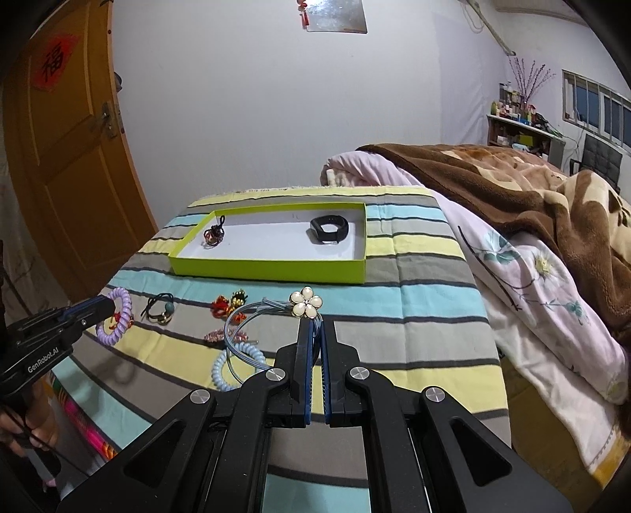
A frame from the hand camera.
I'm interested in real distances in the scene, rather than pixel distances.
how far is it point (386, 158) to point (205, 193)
Around 108.6 cm.
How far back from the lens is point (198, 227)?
Around 38.7 cm.
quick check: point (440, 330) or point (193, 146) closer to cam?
Point (440, 330).
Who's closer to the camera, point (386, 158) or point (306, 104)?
Point (386, 158).
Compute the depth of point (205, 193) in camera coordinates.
Around 131.3 cm.
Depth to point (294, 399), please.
Around 6.8 cm.
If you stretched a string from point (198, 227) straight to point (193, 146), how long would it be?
Around 107.1 cm.
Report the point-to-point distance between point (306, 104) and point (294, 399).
Around 146.9 cm.
